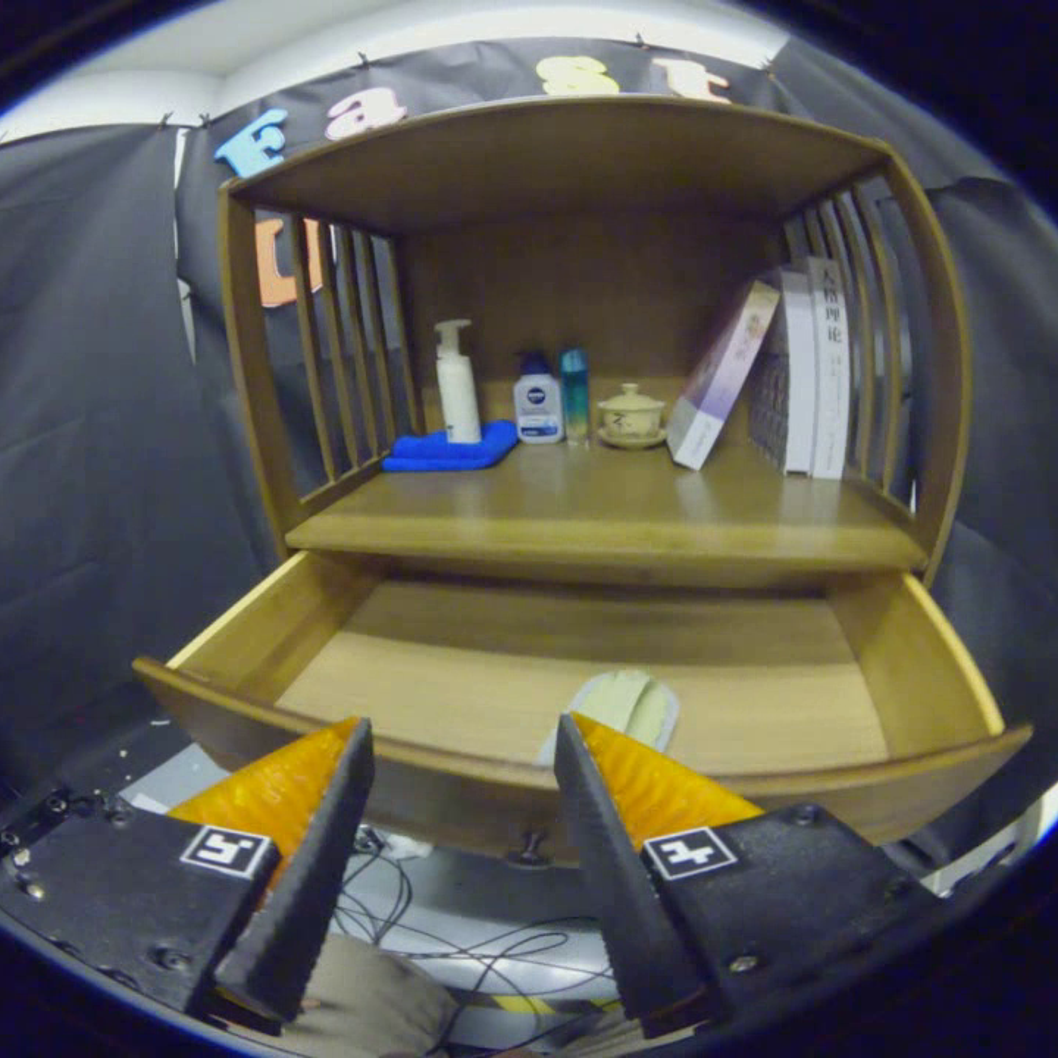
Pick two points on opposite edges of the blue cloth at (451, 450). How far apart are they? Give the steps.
Actual span ≈ 17.8 cm
Opposite edges: (384, 462), (518, 439)
Span in pixels = sqrt((518 - 384)^2 + (462 - 439)^2) = 136 px
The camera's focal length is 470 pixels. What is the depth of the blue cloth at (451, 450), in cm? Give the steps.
Distance from the camera = focal length * actual span / span in pixels = 470 * 17.8 / 136 = 61.5 cm
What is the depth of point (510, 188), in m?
0.37
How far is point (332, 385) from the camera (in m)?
0.46
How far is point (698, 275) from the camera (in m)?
0.47
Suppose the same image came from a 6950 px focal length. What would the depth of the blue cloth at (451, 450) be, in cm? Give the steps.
Distance from the camera = focal length * actual span / span in pixels = 6950 * 17.8 / 136 = 909.6 cm
